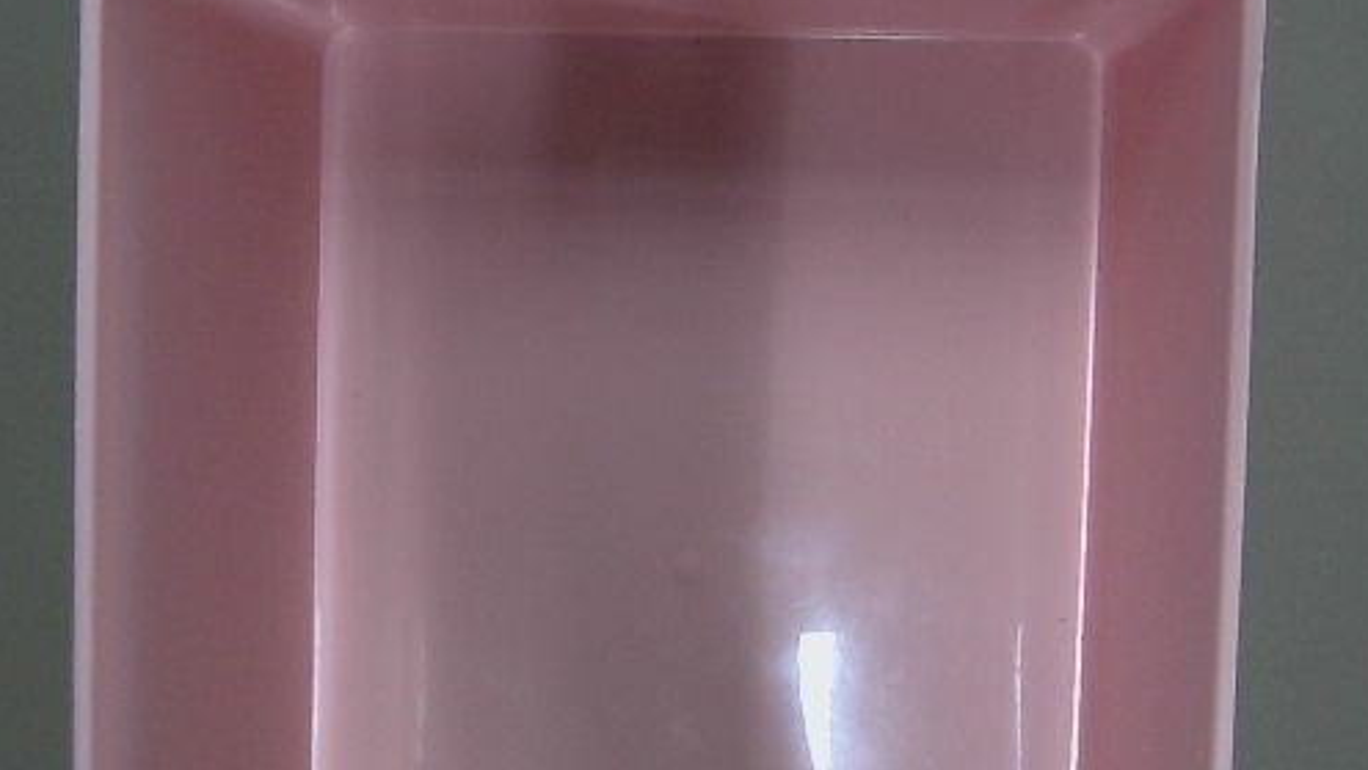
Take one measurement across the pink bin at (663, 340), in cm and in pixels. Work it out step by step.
True span: about 24.7 cm
Edges: (78, 421), (1242, 433)
Span in the image = sqrt((1242 - 78)^2 + (433 - 421)^2) = 1164 px
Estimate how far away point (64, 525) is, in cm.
38.2
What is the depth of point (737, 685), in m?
0.368
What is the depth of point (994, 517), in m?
0.361
